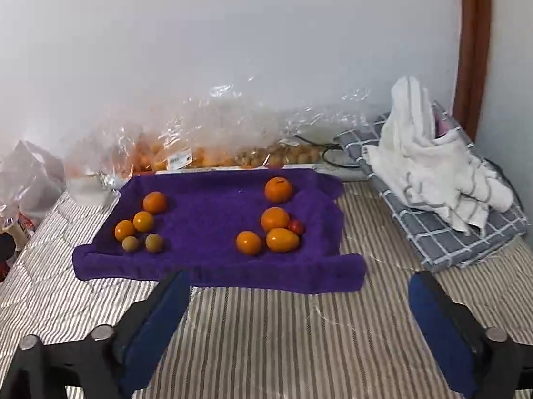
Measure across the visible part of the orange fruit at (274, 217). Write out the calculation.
True span ≈ 4.0 cm
Endpoints: (260, 221), (288, 214)
Span in pixels = √((288 - 260)² + (221 - 214)²) = 29 px
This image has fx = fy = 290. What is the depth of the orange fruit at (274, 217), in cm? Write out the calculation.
Depth = focal length × true span / span in pixels = 290 × 4.0 / 29 = 40.0 cm
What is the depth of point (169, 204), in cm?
47.0
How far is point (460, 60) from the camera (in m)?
0.556
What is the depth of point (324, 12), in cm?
50.4
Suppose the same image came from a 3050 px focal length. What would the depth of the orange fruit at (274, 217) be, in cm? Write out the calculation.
Depth = focal length × true span / span in pixels = 3050 × 4.0 / 29 = 420.7 cm
